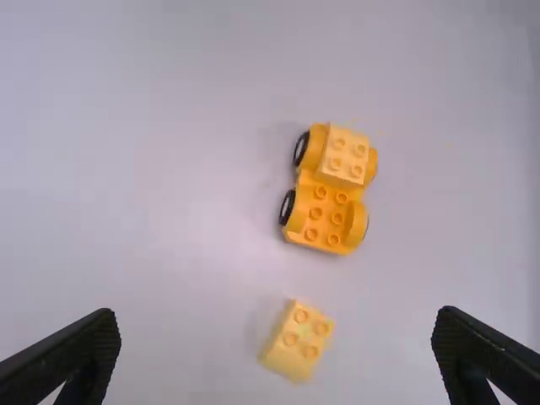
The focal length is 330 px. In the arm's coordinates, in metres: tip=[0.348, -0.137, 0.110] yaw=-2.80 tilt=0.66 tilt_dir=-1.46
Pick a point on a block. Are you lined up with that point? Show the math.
Block: at (291, 353)
Where the gripper would land if lowered straight down: (244, 291)
Offset right in the picture: about 0.030 m
Offset up in the picture: about -0.040 m
Picture right, in the arm's axes = (cos(yaw), sin(yaw)) = (cos(-2.80), sin(-2.80)) = (-0.942, -0.335)
Picture up, in the arm's axes = (-sin(yaw), cos(yaw)) = (0.335, -0.942)
Move = offset right * picture right + offset up * picture up = 0.030 * (-0.942, -0.335) + (-0.040) * (0.335, -0.942) = (-0.042, 0.028) m
New position = tip + move = (0.348, -0.137) + (-0.042, 0.028) = (0.306, -0.109) m
Distance to move = sqrt((-0.042)^2 + 0.028^2) = 0.050 m
Lined up (within 0.02 m)? 0.050 >= 0.02, so no
